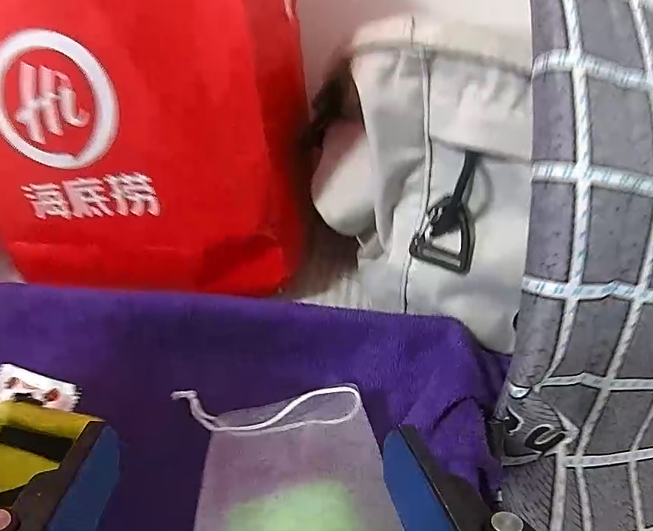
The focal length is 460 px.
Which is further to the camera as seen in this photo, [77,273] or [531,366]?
[77,273]

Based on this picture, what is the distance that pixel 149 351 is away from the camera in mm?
255

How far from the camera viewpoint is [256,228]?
0.249 metres

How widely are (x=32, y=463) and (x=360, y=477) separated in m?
0.168

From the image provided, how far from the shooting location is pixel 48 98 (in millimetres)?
195

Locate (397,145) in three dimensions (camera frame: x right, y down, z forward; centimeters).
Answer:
(3.7, -6.1, 22.6)

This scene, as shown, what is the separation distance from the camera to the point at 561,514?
0.479 feet

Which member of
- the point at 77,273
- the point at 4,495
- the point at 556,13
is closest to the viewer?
the point at 556,13

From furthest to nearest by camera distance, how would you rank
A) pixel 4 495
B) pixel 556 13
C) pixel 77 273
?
pixel 77 273 > pixel 4 495 > pixel 556 13

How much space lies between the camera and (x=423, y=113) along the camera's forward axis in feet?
0.700

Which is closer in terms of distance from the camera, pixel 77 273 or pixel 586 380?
pixel 586 380

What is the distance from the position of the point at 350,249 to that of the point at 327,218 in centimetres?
7.2

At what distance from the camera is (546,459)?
0.537ft

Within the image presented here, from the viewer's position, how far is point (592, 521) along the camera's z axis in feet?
0.530

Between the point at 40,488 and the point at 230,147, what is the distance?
18.0cm

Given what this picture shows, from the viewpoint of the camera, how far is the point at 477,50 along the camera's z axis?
0.608 feet

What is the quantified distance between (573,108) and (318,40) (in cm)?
19.6

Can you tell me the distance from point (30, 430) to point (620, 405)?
297 mm

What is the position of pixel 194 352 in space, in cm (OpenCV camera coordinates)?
(-7.6, 5.1, 25.4)

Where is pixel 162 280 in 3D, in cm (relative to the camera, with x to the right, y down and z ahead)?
(-10.4, 0.9, 27.8)

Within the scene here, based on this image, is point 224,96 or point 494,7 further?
point 494,7

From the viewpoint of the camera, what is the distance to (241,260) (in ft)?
0.874

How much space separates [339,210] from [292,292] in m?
0.075
